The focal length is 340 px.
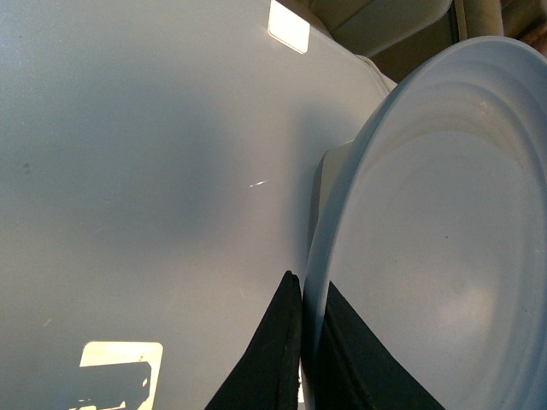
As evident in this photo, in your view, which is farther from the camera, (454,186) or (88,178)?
(88,178)

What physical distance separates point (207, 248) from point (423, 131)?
1.002ft

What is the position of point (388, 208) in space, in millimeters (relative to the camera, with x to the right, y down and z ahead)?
(43, 0, 127)

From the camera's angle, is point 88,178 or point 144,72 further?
point 144,72

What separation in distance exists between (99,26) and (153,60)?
62mm

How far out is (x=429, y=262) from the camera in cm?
13.9

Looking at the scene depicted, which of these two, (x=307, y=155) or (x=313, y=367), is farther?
(x=307, y=155)

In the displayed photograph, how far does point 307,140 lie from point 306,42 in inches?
6.90

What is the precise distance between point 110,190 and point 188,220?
0.088m

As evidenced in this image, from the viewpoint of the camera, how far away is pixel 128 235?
34.8 centimetres

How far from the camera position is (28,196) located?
0.991 ft

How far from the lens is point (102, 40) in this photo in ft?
1.195

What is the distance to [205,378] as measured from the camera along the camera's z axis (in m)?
0.370

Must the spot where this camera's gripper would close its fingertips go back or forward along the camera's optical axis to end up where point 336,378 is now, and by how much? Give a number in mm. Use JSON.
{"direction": "back", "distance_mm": 33}

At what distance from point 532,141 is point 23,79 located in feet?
1.311

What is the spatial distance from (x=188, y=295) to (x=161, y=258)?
0.051m

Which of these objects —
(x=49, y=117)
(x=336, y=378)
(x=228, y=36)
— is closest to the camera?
(x=336, y=378)

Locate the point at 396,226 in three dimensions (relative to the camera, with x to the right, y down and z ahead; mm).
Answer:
(47, 6, 129)

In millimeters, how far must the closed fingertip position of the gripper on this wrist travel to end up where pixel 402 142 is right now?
67

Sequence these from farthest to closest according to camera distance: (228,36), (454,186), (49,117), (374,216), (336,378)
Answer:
(228,36) > (49,117) > (454,186) > (374,216) > (336,378)

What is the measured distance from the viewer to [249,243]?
0.432m

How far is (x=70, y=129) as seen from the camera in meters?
0.331

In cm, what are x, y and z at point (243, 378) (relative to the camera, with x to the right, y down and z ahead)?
(-0.5, 3.1, 6.2)

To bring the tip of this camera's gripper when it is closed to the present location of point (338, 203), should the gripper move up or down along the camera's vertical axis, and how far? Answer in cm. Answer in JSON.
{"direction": "up", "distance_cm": 2.3}

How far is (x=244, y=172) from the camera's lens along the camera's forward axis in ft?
1.459

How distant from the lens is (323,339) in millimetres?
76

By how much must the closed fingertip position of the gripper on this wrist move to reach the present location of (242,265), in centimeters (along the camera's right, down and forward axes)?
(-4.7, 4.7, 32.0)
